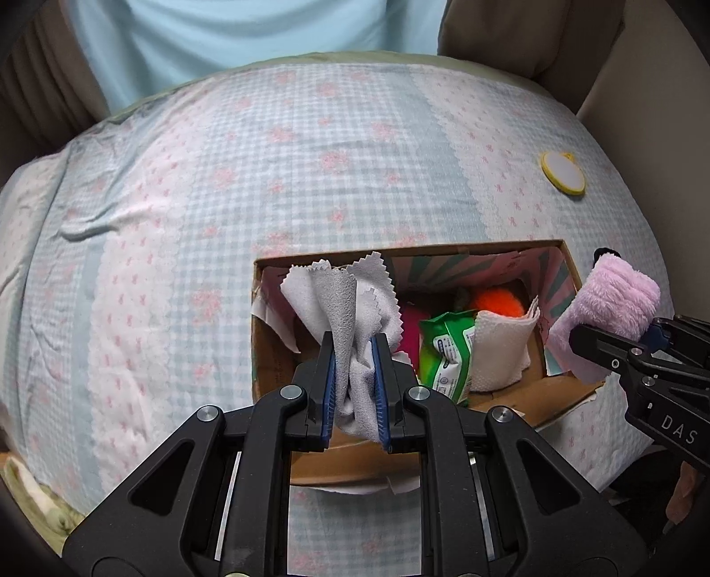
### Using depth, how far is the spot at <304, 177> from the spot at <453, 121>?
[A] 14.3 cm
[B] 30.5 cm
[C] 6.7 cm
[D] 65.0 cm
B

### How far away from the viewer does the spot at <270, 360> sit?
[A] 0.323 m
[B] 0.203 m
B

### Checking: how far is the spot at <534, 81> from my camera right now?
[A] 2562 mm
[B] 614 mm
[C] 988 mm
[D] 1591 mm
B

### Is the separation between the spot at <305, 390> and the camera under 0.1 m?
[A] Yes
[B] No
A

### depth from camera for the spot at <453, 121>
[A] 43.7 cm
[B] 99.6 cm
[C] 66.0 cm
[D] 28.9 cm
A

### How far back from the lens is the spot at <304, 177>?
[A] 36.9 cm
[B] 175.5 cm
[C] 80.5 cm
A

